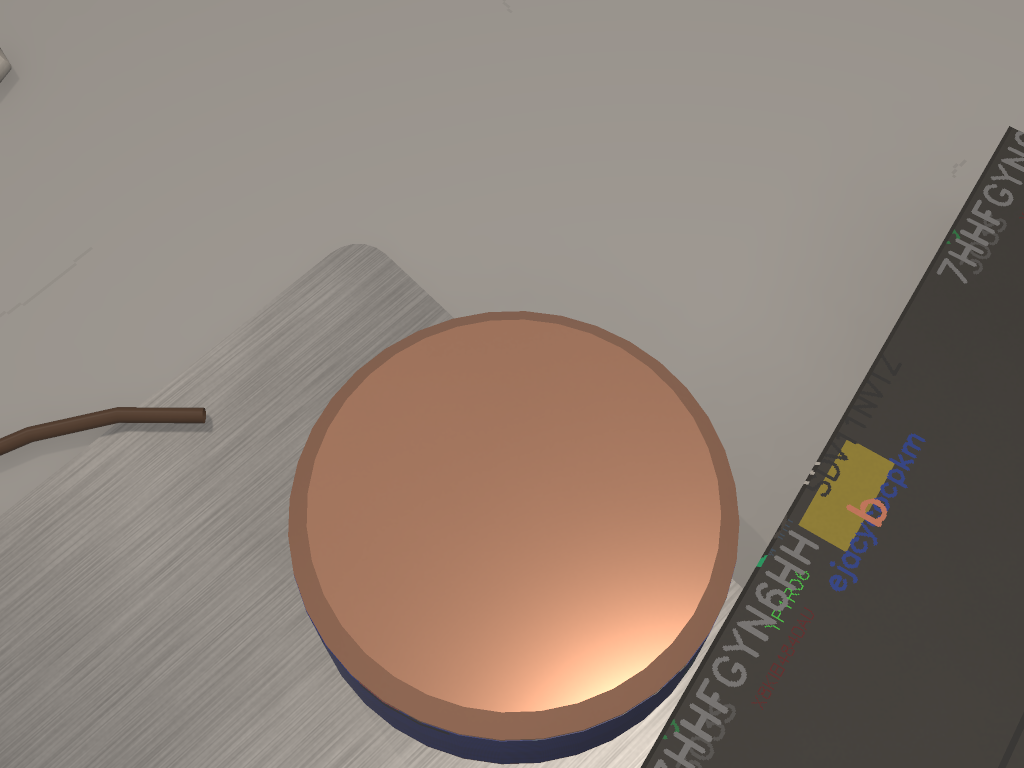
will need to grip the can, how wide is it 8 cm.
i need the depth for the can 25 cm.
